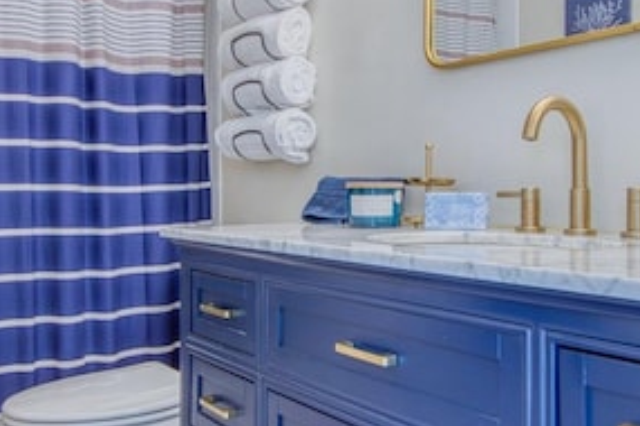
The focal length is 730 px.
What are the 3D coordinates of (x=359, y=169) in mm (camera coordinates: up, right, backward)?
(115, 101, -1884)

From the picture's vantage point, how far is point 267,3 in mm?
1963

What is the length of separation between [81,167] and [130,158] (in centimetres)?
15

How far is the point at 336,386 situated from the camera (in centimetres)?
110

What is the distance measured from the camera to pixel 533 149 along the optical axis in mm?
1428

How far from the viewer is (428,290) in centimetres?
94

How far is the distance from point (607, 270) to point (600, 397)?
0.42 ft

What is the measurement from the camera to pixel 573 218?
126 cm

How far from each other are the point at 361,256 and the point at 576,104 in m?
0.59

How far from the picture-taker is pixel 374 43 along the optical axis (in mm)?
1803

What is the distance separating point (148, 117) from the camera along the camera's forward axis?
2.32 m

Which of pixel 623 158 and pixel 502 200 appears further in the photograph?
pixel 502 200

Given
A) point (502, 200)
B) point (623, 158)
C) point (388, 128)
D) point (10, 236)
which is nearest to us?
point (623, 158)

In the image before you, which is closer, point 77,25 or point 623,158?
point 623,158

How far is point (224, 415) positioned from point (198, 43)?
1425mm

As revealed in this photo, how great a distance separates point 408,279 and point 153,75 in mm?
1593

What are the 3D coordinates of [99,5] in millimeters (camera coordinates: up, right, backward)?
(635, -673, -2203)

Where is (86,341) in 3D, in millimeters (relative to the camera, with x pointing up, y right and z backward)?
(-387, -709, -2251)

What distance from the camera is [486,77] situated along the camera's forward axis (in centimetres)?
151

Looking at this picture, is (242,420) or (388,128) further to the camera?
(388,128)

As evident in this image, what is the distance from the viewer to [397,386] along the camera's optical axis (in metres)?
1.00

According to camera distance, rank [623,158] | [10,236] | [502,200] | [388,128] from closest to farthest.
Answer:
1. [623,158]
2. [502,200]
3. [388,128]
4. [10,236]

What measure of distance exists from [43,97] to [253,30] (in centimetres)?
67
